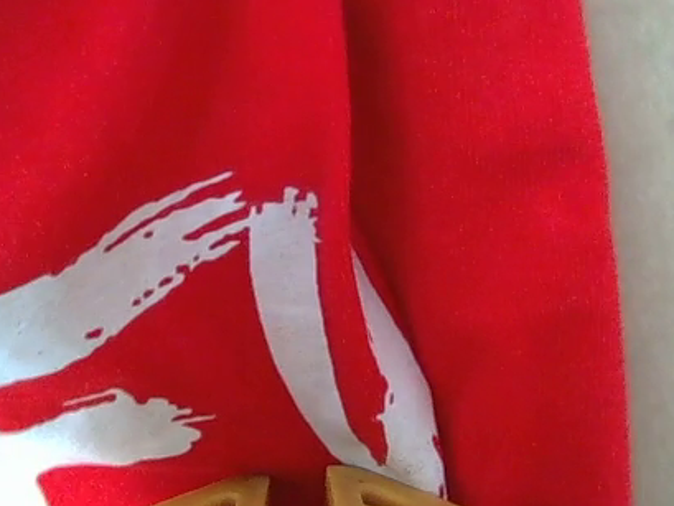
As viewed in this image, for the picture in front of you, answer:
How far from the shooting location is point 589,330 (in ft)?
0.25

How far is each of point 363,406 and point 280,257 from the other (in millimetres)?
22

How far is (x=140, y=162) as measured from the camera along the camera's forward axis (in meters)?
0.08

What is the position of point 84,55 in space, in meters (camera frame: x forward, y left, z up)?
(0.077, 0.031, 0.024)

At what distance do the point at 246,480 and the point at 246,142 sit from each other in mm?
44

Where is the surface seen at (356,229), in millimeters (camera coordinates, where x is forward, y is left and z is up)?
(82, -2, 3)

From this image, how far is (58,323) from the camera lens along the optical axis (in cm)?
8.7

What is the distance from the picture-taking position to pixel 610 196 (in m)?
0.07

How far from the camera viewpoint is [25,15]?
78 mm

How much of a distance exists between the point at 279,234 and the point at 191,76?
2.2 centimetres

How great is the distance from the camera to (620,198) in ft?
0.23

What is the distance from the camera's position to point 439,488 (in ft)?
0.28

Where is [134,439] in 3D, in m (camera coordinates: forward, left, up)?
(0.089, 0.029, -0.026)

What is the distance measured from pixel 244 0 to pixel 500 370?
0.05 metres

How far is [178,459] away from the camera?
0.09 meters

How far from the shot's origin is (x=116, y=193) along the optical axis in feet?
0.27

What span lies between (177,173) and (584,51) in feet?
0.16

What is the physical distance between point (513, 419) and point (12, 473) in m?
0.07
